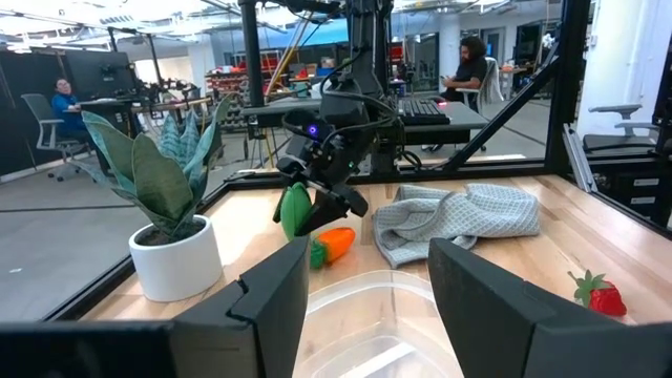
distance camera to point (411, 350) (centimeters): 32
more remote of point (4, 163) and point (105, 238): point (4, 163)
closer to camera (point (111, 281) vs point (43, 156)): point (111, 281)
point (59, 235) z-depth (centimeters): 283
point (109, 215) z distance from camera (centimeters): 315
